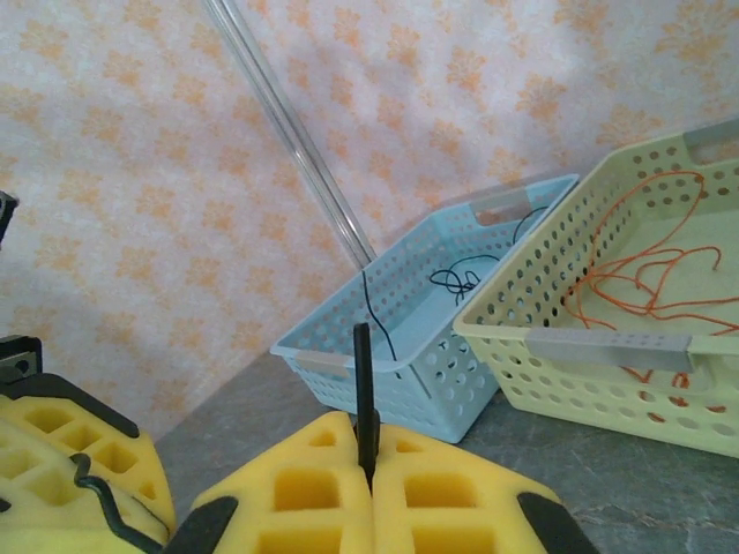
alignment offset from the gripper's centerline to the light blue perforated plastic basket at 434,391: right by 4.0 cm, down by 13.2 cm
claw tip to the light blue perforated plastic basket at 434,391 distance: 21.8 cm
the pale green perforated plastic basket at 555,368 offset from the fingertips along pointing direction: 14.2 cm
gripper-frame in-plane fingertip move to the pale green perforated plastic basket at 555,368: right by 10.5 cm, down by 9.2 cm
